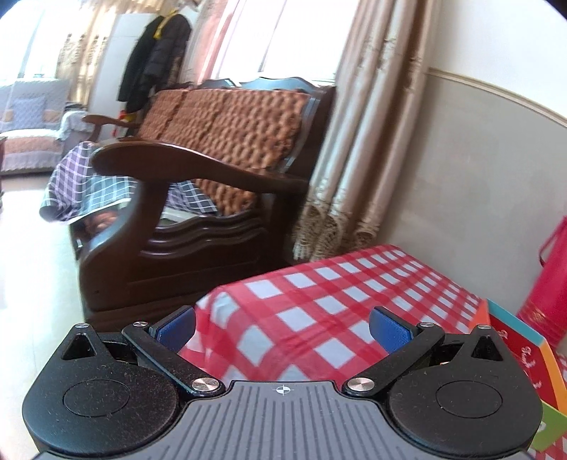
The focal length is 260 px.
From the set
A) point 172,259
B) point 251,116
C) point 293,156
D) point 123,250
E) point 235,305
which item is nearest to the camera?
point 235,305

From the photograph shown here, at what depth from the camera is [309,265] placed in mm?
390

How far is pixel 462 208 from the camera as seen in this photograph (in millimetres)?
554

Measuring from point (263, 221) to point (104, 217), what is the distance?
0.425 metres

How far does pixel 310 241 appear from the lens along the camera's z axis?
68.8 centimetres

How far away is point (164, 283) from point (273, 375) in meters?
0.432

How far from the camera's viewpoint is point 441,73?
531 millimetres

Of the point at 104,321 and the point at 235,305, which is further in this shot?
the point at 104,321

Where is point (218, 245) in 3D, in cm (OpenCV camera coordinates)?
(-15.9, 0.0, 64.1)

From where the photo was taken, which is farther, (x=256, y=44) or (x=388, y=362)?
(x=256, y=44)

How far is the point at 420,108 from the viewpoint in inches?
23.48

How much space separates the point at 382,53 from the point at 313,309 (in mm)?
641

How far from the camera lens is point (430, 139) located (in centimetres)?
59.0

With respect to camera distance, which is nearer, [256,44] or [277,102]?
[277,102]

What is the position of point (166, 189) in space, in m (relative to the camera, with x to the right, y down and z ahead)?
(-0.225, -0.108, 0.470)

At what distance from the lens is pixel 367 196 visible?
0.656 metres

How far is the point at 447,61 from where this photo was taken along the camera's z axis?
0.508m

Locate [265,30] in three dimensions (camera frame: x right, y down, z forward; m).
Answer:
(-0.095, -1.163, 1.082)

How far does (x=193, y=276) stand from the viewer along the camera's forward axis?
613 millimetres

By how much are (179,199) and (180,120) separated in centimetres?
67.5

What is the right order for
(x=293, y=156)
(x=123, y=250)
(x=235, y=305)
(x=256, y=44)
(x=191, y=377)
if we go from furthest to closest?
(x=256, y=44), (x=293, y=156), (x=123, y=250), (x=235, y=305), (x=191, y=377)

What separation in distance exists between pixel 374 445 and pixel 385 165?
670 mm

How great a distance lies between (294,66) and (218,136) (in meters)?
0.495
